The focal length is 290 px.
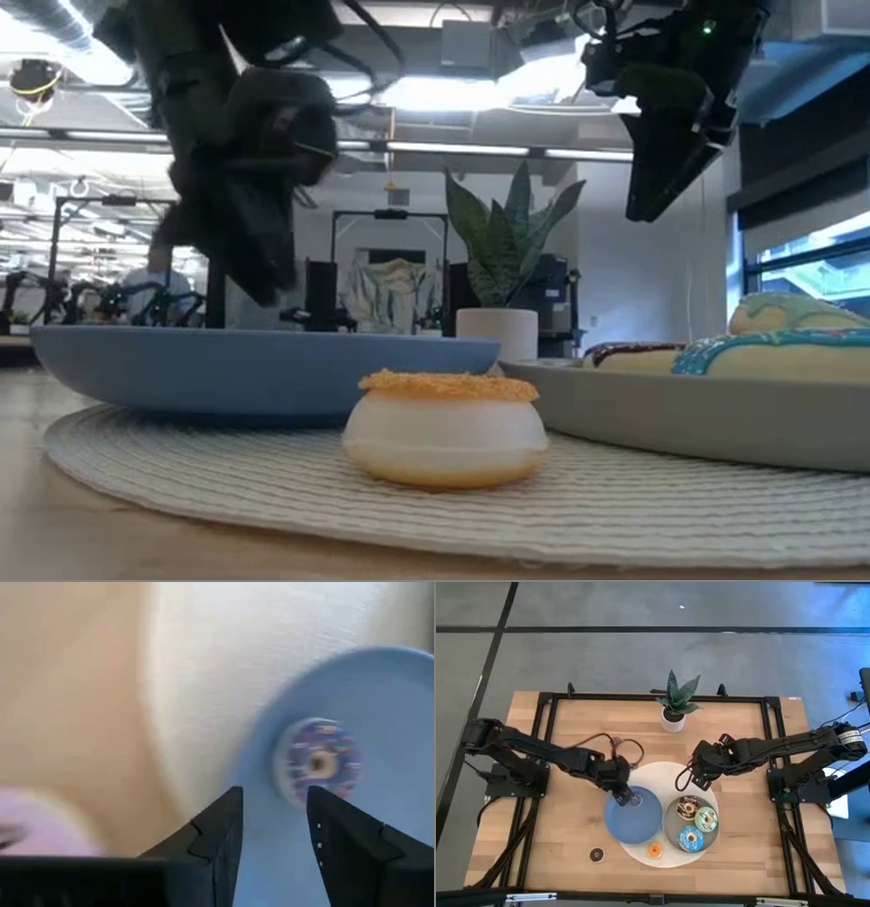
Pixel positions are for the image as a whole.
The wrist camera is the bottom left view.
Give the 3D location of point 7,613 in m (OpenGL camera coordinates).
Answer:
(-0.098, 0.062, -0.144)

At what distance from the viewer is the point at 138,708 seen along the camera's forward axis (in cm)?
15.9

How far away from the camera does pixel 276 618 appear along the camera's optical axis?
6.76 inches

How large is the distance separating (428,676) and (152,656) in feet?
0.527

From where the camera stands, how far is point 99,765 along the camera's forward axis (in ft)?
0.512

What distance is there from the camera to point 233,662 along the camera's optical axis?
0.549ft

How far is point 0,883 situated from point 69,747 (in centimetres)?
12.6

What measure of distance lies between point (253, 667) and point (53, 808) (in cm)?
13.0

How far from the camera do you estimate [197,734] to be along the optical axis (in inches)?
6.48

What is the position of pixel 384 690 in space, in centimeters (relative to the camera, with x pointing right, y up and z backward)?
(10.3, 3.3, -17.1)

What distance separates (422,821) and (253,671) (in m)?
0.157

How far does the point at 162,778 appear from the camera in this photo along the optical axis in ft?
0.534

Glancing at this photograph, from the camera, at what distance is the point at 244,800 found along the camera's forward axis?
15.9 centimetres

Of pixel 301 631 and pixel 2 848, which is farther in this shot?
pixel 301 631

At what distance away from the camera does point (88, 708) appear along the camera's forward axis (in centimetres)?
15.4

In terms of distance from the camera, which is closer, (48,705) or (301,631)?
(48,705)

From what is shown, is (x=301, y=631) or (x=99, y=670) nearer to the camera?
(x=99, y=670)

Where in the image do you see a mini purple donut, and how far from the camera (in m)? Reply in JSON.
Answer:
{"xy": [317, 761], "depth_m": 0.158}
